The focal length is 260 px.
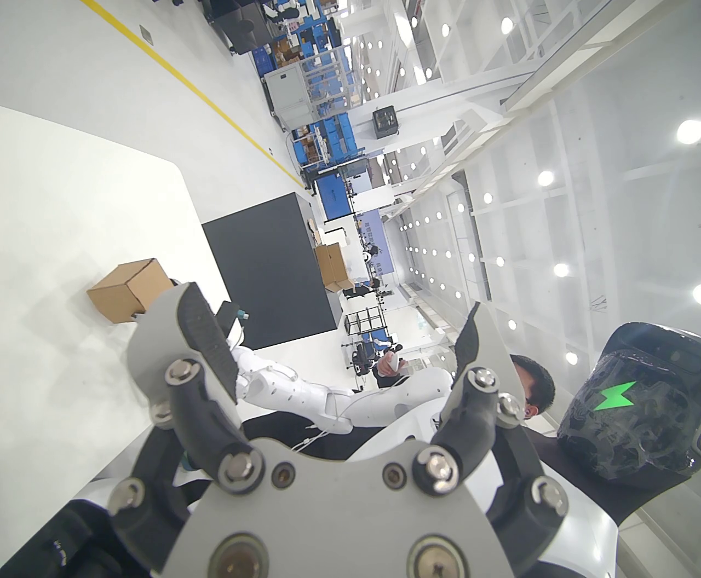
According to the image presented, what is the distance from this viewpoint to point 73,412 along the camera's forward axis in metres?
0.366

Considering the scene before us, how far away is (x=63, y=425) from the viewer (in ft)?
1.138

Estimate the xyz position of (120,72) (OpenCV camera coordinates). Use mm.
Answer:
(-1387, -1377, 1478)

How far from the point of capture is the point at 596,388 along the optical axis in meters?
0.347

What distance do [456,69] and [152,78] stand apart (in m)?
5.647

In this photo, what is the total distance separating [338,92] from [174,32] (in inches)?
148.48

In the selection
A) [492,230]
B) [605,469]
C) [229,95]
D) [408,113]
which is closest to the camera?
[605,469]

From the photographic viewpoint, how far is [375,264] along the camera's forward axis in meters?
7.074

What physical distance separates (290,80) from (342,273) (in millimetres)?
5617

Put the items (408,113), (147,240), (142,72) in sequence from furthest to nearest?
(408,113)
(142,72)
(147,240)

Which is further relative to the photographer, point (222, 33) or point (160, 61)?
point (222, 33)

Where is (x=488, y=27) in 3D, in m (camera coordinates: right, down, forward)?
(2.597, -4.703, 4.219)

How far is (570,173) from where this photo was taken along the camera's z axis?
13.434 ft

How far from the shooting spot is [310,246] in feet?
4.392

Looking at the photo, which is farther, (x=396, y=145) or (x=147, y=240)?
(x=396, y=145)

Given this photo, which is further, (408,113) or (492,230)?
(492,230)

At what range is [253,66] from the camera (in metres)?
4.896

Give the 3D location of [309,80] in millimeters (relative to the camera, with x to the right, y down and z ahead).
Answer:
(-653, -4310, 5148)

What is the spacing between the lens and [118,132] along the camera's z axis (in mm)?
1405

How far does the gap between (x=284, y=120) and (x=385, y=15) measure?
132.11 inches

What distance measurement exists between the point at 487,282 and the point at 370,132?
15.090ft

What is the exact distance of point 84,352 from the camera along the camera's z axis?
1.335 ft

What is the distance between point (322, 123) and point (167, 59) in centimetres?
412.3
